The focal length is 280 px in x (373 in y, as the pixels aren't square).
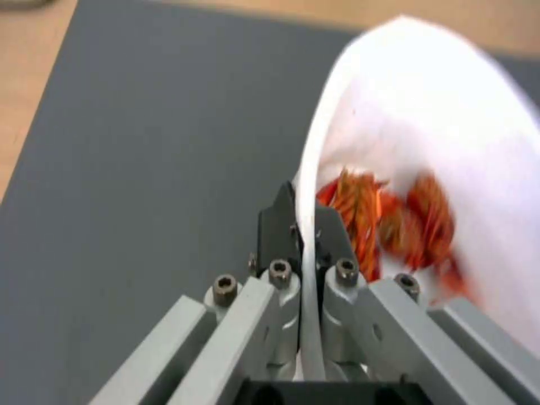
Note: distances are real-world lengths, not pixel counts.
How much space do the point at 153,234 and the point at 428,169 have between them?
231 mm

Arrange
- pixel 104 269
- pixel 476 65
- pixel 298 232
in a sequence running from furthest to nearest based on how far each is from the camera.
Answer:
pixel 104 269 > pixel 476 65 > pixel 298 232

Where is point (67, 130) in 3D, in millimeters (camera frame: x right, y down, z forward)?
(-197, -54, 262)

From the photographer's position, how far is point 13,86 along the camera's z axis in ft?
0.891

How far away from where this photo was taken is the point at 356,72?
0.515 ft

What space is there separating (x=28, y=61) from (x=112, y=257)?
205mm

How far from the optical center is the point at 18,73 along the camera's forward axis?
0.915 feet

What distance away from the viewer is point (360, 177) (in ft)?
0.695

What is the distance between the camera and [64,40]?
0.307m

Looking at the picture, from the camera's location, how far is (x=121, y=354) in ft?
0.651

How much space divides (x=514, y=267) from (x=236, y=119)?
0.257 m

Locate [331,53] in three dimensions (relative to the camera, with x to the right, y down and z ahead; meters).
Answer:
(0.084, -0.154, 0.372)

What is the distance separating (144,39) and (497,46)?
538 mm

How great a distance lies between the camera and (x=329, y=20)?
410 millimetres

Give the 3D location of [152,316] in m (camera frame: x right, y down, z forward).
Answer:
(-0.092, 0.066, 0.212)

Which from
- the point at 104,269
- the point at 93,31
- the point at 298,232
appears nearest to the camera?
the point at 298,232

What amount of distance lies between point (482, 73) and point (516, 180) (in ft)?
0.198

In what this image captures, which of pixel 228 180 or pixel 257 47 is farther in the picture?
pixel 257 47

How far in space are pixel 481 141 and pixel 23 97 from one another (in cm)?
40.5

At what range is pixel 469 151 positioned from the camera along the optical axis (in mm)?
196

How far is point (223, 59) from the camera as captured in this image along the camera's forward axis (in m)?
0.336

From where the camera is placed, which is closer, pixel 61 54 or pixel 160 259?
pixel 160 259

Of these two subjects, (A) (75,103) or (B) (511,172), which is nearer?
(B) (511,172)
